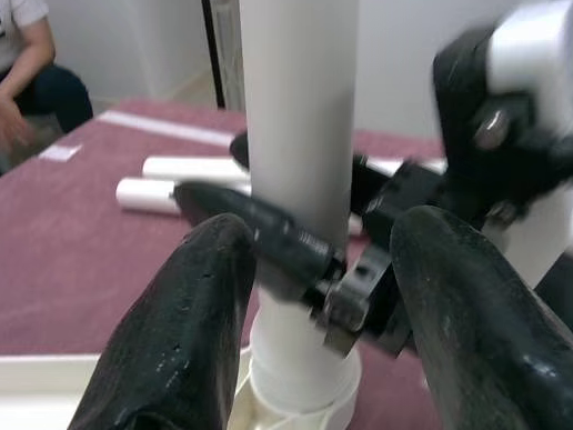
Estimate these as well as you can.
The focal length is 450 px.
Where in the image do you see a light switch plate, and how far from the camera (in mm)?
I can't see the light switch plate here.
